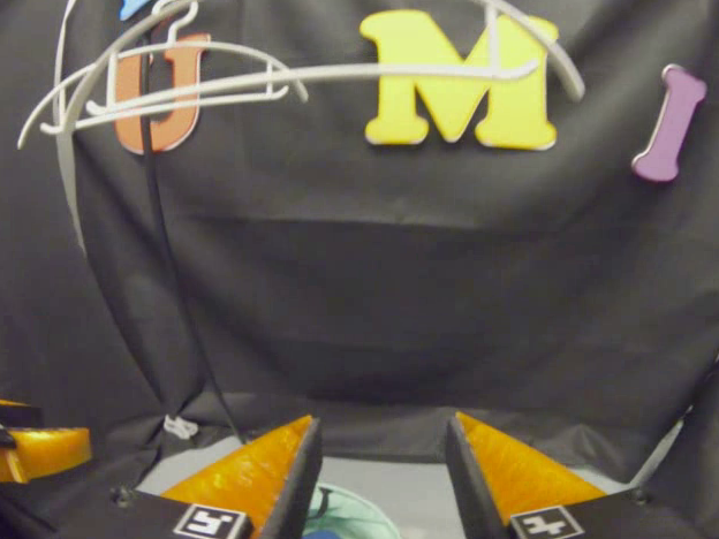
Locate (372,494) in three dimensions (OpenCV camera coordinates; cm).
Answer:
(2.5, 70.5, 84.6)

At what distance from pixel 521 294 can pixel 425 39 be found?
606 mm

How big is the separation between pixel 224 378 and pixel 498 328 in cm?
76.0

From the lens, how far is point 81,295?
70.3cm

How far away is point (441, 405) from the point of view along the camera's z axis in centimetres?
95.3

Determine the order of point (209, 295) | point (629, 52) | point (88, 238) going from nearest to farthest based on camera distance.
point (629, 52) → point (88, 238) → point (209, 295)

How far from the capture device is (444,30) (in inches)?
20.12

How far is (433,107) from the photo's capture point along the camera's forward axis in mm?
581

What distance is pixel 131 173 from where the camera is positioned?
0.620 m

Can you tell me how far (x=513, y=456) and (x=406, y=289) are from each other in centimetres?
67.6

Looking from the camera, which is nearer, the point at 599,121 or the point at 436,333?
the point at 599,121

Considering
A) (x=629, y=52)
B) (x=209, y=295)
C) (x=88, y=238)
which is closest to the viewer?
(x=629, y=52)

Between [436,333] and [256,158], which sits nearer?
[256,158]

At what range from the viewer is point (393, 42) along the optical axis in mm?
537

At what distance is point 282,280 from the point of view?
0.805 metres

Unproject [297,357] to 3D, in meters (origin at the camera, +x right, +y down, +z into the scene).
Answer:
(-0.161, 0.256, 0.920)

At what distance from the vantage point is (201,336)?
34.52 inches

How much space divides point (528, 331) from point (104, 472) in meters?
1.481

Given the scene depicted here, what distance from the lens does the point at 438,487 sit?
83.6cm

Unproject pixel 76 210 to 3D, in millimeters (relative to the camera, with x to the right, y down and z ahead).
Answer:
(-613, -148, 613)

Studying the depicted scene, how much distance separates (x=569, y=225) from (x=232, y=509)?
0.735 metres

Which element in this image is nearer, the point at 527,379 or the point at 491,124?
the point at 491,124

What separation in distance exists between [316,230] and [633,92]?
0.711 metres
